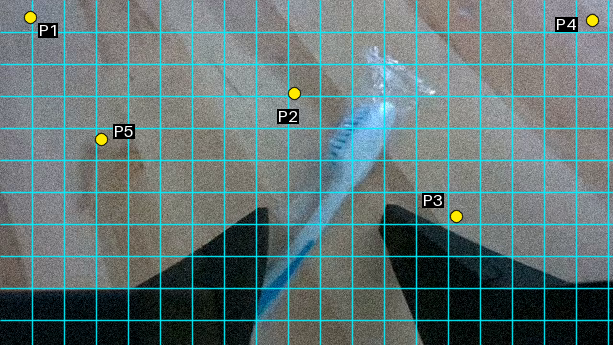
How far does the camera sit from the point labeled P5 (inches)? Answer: 4.3 in
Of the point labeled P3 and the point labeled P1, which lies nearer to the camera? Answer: the point labeled P3
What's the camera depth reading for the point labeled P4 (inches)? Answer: 3.3 in
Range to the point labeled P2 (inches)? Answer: 3.8 in
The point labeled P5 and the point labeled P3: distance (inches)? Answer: 4.6 in
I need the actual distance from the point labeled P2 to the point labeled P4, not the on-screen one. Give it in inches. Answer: 3.3 in
